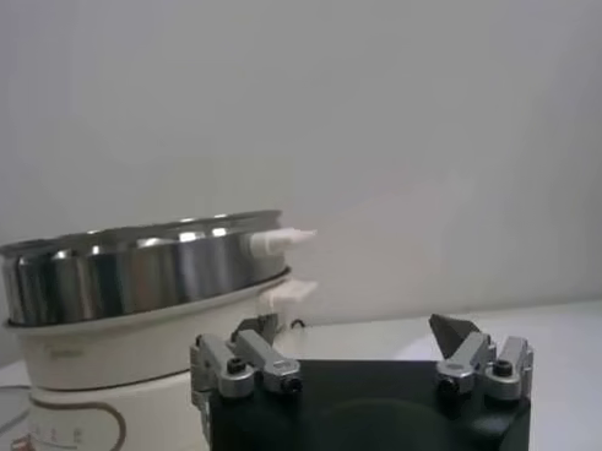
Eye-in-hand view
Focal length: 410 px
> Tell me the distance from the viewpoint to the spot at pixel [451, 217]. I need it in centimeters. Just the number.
68.9
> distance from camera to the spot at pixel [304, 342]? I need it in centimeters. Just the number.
67.9
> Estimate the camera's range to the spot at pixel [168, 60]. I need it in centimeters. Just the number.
78.7
